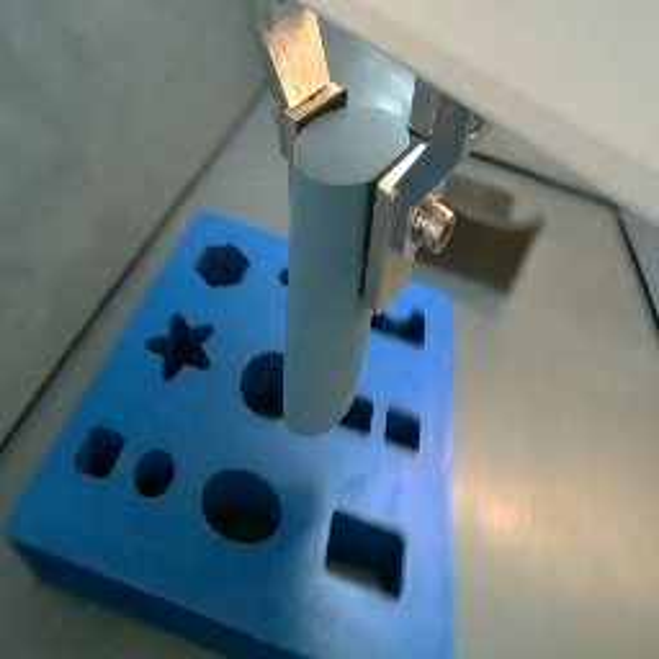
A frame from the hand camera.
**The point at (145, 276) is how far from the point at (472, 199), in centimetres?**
Roughly 36.2 centimetres

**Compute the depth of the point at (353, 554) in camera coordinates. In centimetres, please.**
Roughly 25.0 centimetres

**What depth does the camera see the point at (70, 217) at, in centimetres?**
Roughly 33.0 centimetres

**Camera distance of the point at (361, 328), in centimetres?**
Roughly 15.1 centimetres

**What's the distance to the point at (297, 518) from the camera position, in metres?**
Roughly 0.223 metres

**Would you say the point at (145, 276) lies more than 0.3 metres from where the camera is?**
Yes

